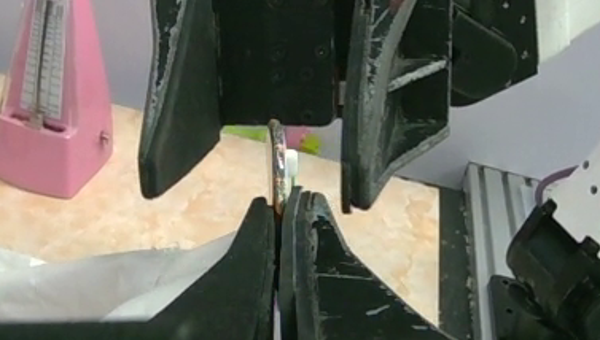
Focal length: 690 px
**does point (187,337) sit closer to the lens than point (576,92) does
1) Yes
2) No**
1)

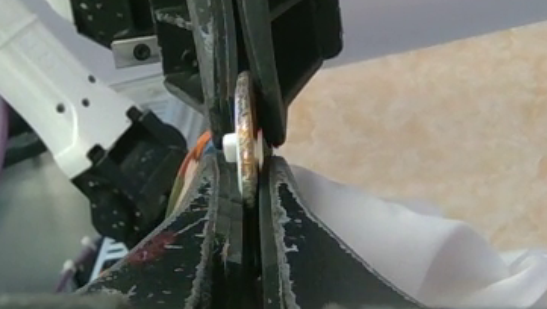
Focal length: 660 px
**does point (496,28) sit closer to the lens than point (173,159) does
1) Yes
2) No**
2)

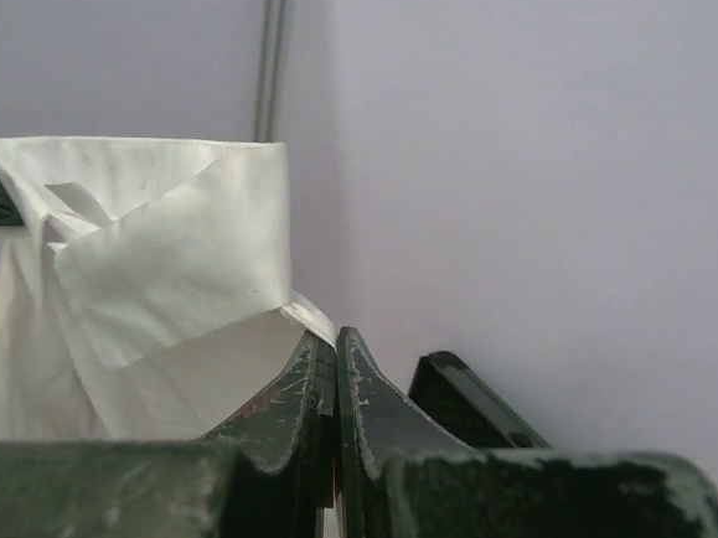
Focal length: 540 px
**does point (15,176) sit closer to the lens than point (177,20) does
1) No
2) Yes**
2)

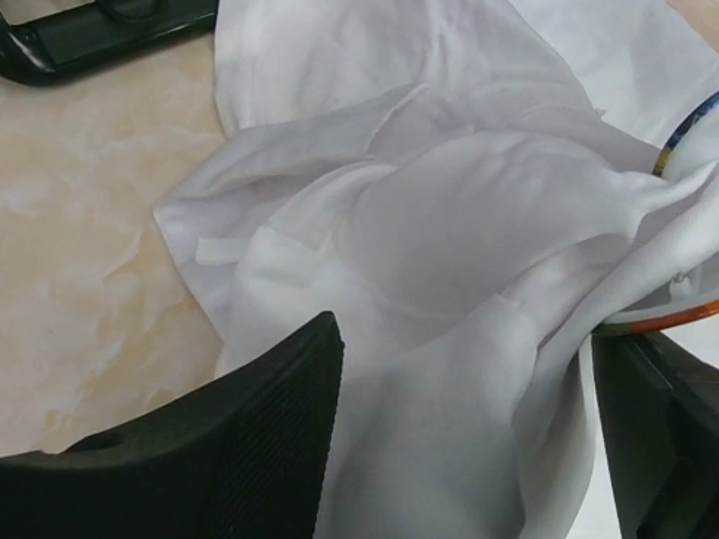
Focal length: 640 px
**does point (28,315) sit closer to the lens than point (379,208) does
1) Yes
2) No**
2)

